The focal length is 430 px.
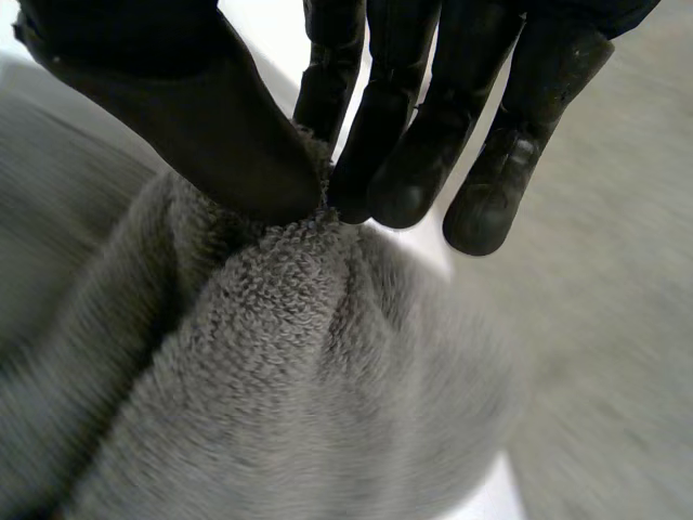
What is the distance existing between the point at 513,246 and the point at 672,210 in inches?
8.40

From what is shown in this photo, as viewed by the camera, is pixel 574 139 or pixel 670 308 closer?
pixel 670 308

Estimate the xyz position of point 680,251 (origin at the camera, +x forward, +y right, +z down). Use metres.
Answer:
(0.562, 0.450, -0.006)

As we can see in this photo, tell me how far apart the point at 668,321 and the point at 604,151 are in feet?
0.880

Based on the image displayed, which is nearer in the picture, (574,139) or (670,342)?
(670,342)

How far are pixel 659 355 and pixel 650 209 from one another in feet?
0.664

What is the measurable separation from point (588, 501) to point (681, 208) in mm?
408

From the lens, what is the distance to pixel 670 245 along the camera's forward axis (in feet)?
1.870

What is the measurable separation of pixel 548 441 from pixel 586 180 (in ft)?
1.284

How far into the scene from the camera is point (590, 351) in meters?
0.588

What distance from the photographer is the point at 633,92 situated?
65.2 cm

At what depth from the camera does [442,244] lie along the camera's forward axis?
29.51 inches

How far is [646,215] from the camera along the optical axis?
596 mm

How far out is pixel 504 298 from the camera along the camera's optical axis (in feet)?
2.218

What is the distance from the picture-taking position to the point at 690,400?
51.5 centimetres

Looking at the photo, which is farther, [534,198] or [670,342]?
[534,198]

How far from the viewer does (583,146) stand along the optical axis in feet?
2.209

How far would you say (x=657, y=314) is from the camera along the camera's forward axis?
557 millimetres

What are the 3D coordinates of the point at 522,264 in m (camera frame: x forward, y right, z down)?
(0.676, 0.285, 0.013)

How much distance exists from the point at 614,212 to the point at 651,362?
214mm

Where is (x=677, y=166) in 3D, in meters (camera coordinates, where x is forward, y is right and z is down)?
(0.592, 0.469, -0.126)
